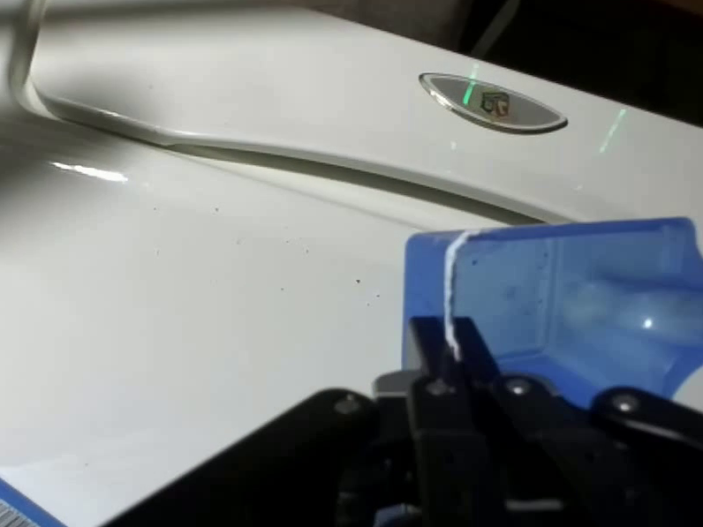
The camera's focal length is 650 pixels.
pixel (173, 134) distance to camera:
35 cm.
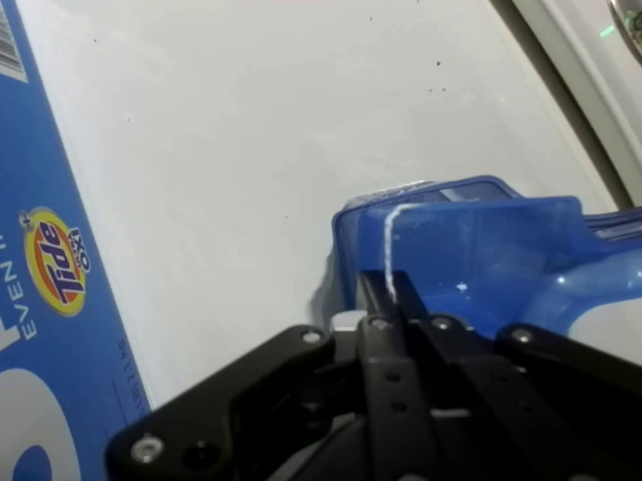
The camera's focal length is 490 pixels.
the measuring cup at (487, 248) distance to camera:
19 cm.
